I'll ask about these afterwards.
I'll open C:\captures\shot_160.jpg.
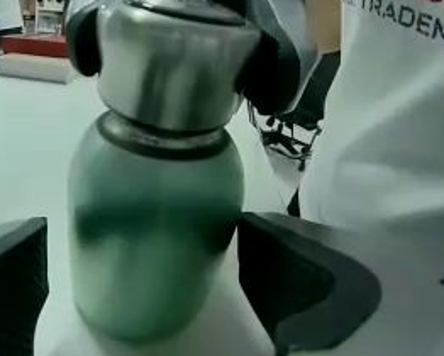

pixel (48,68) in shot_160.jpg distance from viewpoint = 38.1 cm
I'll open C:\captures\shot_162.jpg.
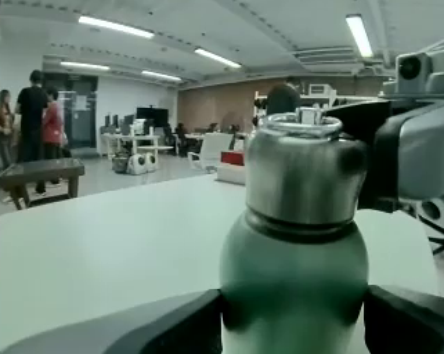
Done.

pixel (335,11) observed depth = 240.5 cm
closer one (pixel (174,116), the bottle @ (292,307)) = the bottle @ (292,307)
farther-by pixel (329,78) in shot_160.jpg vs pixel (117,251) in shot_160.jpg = 181.7 cm
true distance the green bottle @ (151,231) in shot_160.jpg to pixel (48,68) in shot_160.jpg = 48.7 cm
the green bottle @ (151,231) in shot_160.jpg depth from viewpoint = 7.1 cm
